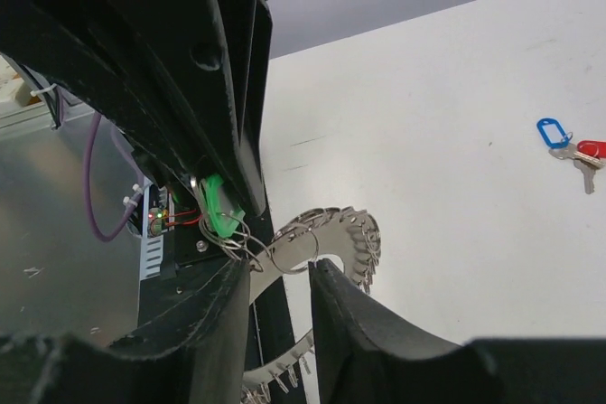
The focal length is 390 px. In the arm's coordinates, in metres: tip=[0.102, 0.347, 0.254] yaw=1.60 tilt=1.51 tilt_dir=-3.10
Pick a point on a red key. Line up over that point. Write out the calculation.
Red key: pixel (600, 149)
Where the gripper would land: (343, 397)
Error right in the image ≈ 0.299 m
Error up in the image ≈ 0.231 m
Image right, in the arm's axes = (cos(yaw), sin(yaw)) = (cos(1.60), sin(1.60)) = (-0.029, 1.000)
Image up, in the arm's axes = (-sin(yaw), cos(yaw)) = (-1.000, -0.029)
Move = error right × image right + error up × image up = 0.299 × (-0.029, 1.000) + 0.231 × (-1.000, -0.029) = (-0.240, 0.292) m
Target = tip + move = (0.102, 0.347) + (-0.240, 0.292) = (-0.138, 0.639) m
Distance to move = √((-0.240)² + 0.292²) = 0.378 m
Lined up before the move (within 0.02 m)? 0.378 ≥ 0.02, so no
